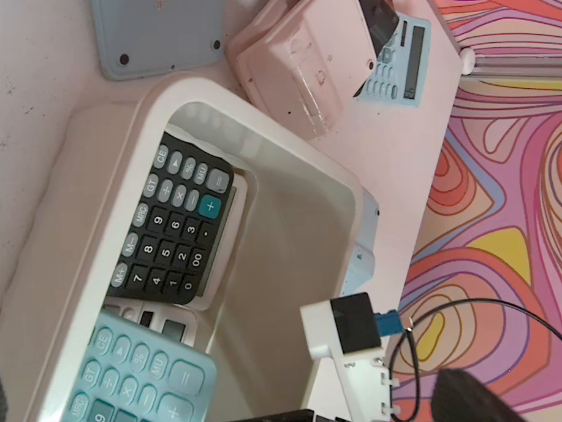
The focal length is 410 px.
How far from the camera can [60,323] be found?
0.179m

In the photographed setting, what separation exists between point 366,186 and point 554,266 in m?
0.371

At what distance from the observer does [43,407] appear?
0.572ft

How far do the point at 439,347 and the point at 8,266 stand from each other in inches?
30.15

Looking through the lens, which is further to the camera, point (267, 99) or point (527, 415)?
point (527, 415)

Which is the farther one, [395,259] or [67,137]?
[395,259]

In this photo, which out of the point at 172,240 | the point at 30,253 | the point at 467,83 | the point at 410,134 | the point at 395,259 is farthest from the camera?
the point at 467,83

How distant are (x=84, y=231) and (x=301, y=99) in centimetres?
25.7

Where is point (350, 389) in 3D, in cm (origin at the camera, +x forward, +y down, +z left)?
(27.3, 10.1, -4.1)

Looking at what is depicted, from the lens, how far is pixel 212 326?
1.287 feet

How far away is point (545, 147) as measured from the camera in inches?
31.50

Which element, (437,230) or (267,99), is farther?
(437,230)

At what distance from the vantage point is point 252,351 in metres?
0.365

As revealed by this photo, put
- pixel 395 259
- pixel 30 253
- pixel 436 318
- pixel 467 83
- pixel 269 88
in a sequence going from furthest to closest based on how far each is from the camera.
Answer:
1. pixel 467 83
2. pixel 436 318
3. pixel 395 259
4. pixel 269 88
5. pixel 30 253

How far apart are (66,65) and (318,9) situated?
0.744 ft

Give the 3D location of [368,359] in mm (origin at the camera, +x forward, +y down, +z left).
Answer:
(275, 84, -52)

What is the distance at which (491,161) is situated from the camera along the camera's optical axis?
2.781ft

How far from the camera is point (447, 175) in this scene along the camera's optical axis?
0.891 meters

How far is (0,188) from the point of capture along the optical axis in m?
0.262

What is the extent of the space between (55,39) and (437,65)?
2.153 feet

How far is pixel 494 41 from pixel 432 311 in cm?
50.0

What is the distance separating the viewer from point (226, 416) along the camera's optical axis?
1.196 ft

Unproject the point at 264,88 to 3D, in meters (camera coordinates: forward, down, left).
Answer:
(0.380, -0.109, 0.016)
